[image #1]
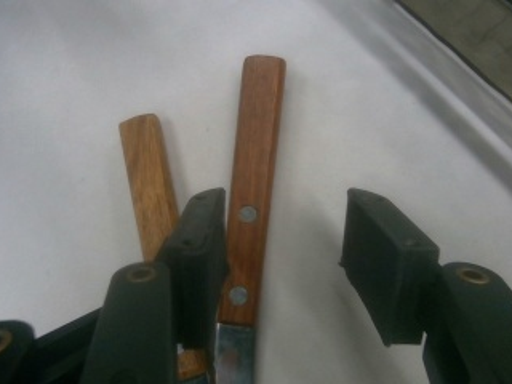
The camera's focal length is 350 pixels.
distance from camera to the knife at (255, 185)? 12.3 cm.
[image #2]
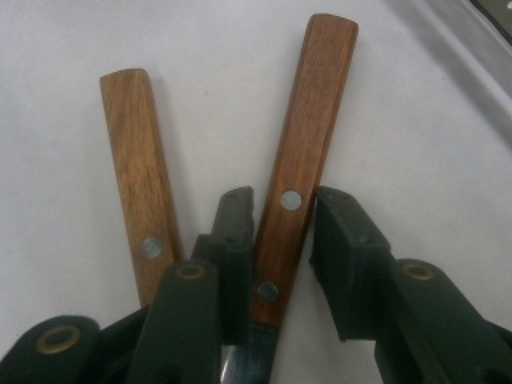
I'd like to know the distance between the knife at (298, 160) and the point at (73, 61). 9.6 cm.
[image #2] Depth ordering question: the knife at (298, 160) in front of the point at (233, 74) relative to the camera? Yes.
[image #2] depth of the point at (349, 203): 8.6 cm.
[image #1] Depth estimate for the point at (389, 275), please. 7.3 cm.
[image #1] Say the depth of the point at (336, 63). 14.4 cm.
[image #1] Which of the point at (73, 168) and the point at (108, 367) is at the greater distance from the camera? The point at (73, 168).
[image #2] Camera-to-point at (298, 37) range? 12.5 cm.
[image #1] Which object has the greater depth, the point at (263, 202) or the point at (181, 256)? The point at (263, 202).
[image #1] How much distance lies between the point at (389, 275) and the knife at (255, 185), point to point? 6.0 cm.
